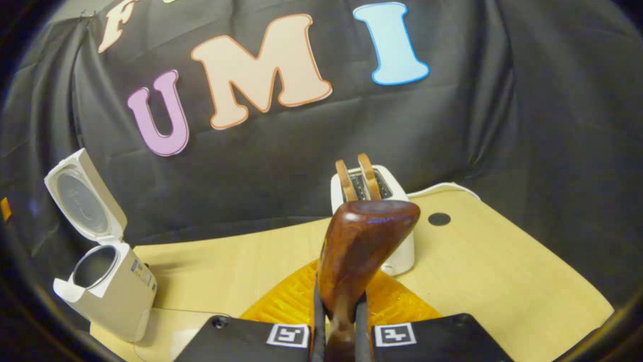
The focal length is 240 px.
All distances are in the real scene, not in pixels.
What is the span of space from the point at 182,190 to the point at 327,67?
67.1 centimetres

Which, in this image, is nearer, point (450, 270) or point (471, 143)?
point (450, 270)

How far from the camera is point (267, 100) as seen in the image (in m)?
0.625

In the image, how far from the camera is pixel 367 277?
8.2 centimetres

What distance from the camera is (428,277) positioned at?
1.157 ft

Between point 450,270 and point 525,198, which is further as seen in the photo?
point 525,198

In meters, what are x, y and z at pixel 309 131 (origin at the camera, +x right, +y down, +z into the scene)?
(-0.037, -0.160, 0.659)

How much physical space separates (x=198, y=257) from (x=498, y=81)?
1.095 metres

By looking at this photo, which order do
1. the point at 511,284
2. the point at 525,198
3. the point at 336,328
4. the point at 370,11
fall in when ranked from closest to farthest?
the point at 336,328 < the point at 511,284 < the point at 370,11 < the point at 525,198

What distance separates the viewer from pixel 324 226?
59.7 cm

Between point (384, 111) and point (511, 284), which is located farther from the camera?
point (384, 111)

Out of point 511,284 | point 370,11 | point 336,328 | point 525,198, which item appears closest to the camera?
point 336,328

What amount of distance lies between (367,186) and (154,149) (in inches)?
28.68

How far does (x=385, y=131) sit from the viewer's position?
24.89 inches

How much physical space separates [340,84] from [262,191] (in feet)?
1.466

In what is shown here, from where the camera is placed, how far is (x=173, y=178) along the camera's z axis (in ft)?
2.319

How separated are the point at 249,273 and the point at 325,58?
665 millimetres

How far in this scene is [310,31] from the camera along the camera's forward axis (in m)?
0.544

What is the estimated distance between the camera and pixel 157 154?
0.665 m

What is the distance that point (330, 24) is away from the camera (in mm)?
535

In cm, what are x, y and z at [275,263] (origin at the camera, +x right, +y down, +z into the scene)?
(-10.9, 21.5, 49.5)

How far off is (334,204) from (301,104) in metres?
0.386

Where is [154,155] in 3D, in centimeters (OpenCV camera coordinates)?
(-60.0, -9.0, 66.5)
